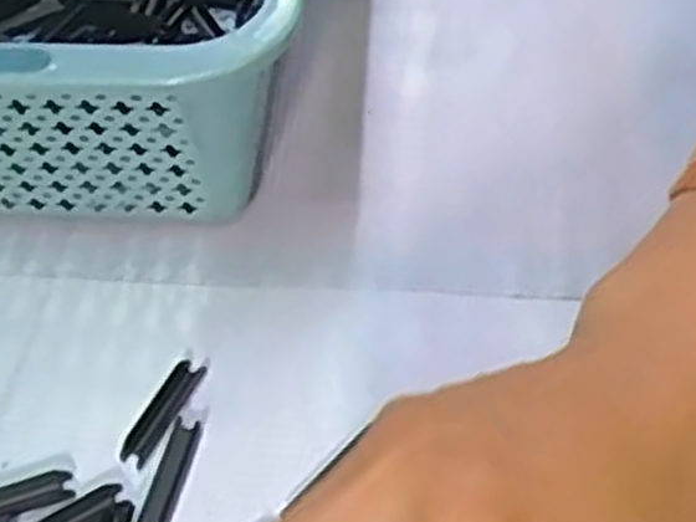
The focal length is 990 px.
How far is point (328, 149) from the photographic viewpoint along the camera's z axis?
0.469 meters

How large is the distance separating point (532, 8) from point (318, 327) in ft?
0.785

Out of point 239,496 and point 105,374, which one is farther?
point 105,374

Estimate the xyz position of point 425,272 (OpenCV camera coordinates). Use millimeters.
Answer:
(32, 4, 417)

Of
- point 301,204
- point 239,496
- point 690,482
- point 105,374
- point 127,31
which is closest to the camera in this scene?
point 690,482

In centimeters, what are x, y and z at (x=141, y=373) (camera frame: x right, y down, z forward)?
(-8.1, 4.3, 38.7)

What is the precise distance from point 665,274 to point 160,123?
19.3 centimetres

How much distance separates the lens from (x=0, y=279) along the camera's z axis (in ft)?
1.370

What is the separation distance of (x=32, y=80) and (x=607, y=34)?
310 millimetres

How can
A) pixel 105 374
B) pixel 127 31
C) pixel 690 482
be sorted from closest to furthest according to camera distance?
pixel 690 482
pixel 105 374
pixel 127 31

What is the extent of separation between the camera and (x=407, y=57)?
1.655ft

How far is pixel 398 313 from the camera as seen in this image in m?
0.403

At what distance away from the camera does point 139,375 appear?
38.6 cm

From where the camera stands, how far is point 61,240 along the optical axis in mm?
429

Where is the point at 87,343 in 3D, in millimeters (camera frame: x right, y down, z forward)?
(-105, 33, 397)

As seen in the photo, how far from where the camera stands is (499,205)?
0.441m

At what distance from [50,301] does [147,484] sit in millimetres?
99

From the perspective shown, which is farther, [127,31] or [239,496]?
[127,31]

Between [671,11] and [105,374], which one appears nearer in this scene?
[105,374]

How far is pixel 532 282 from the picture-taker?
410 mm

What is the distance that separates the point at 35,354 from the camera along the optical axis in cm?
39.3

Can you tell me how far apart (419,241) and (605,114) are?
4.70 inches

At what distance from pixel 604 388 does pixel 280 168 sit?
0.250m
